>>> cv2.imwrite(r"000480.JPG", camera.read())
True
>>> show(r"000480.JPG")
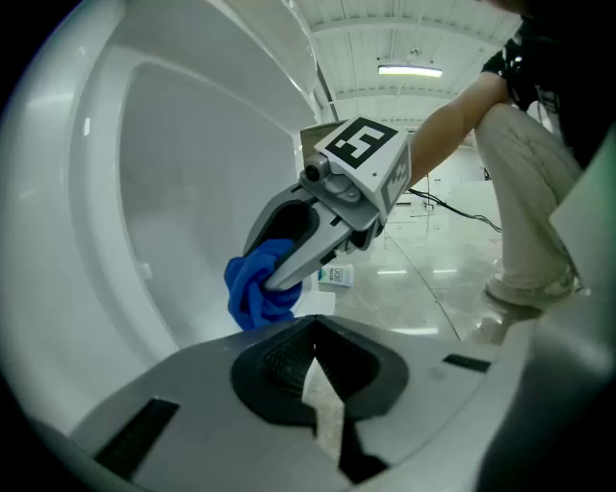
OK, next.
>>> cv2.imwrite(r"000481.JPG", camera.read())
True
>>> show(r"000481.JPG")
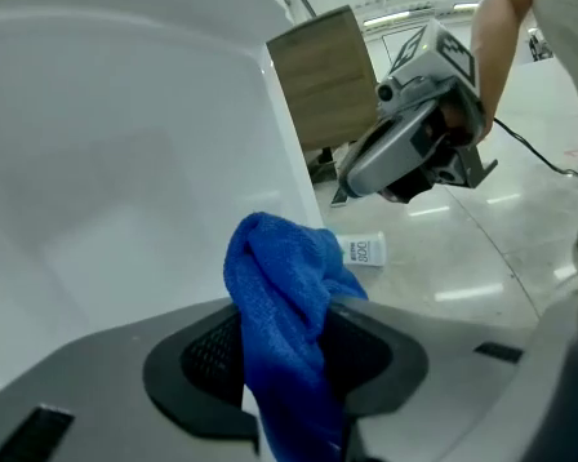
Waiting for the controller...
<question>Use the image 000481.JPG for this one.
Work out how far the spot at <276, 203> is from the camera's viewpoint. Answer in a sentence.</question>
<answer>The spot at <276, 203> has a depth from the camera of 0.221 metres.</answer>
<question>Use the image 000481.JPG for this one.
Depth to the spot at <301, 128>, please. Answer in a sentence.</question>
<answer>The distance from the camera to the spot at <301, 128> comes out to 0.822 metres.</answer>
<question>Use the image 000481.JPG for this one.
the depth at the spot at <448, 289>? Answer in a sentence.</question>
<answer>Along the camera's viewing axis, the spot at <448, 289> is 0.269 metres out.</answer>
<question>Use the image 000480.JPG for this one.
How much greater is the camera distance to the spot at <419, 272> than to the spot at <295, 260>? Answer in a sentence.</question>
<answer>The range offset of the spot at <419, 272> beyond the spot at <295, 260> is 0.290 metres.</answer>
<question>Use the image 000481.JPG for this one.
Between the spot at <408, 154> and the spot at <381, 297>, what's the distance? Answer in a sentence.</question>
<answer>The distance of the spot at <408, 154> from the spot at <381, 297> is about 0.263 metres.</answer>
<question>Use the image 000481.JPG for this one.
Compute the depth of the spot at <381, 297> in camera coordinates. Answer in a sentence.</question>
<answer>From the lens, the spot at <381, 297> is about 0.315 metres away.</answer>
